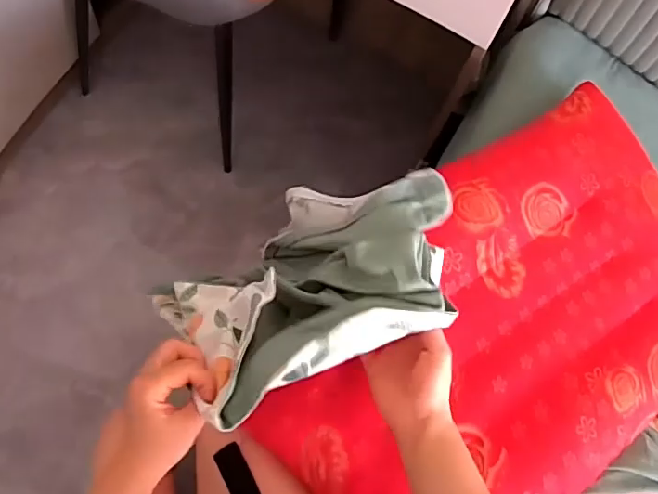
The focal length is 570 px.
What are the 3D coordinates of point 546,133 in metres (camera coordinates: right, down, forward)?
(0.274, -0.144, 0.673)

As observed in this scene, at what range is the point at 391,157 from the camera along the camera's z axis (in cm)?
135.2

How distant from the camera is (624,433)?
0.561 meters

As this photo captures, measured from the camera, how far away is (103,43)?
49.96 inches

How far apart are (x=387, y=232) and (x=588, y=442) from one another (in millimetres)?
313

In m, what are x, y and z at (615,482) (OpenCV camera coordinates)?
(0.334, 0.259, 0.555)

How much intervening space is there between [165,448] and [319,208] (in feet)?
1.183

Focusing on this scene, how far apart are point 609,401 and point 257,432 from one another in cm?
38.5

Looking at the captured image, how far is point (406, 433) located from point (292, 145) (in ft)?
3.102

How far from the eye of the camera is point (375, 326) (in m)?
0.463

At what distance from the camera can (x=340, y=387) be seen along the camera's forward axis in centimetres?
54.2

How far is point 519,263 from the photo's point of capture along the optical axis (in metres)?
0.625

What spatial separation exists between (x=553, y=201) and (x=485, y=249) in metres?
0.114

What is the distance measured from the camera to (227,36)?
924 millimetres

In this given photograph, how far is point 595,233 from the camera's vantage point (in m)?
0.641

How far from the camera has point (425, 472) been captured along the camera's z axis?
1.476 ft

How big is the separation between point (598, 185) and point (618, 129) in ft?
0.338

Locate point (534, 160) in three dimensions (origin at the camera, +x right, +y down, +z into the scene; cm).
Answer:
(24.9, -10.7, 65.8)
